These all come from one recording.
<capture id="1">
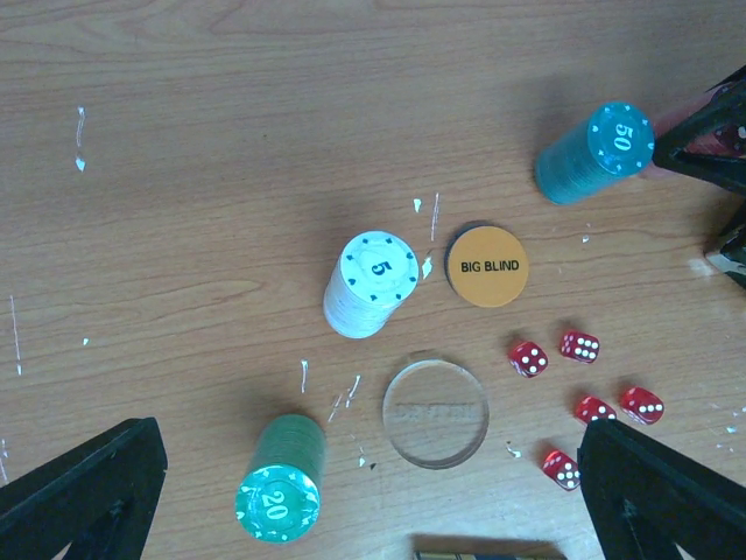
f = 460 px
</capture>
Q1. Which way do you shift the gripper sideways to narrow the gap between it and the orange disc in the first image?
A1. right

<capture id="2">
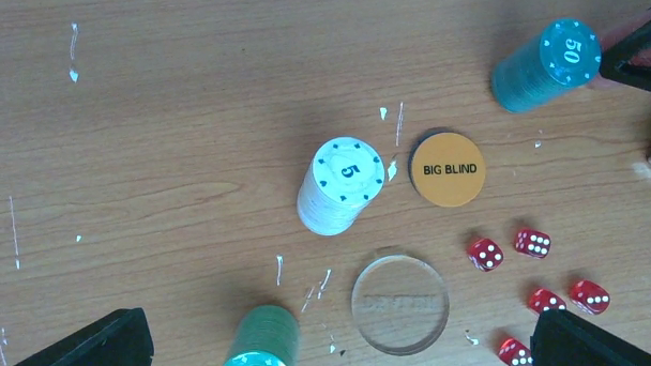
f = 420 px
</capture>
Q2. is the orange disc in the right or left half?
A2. right

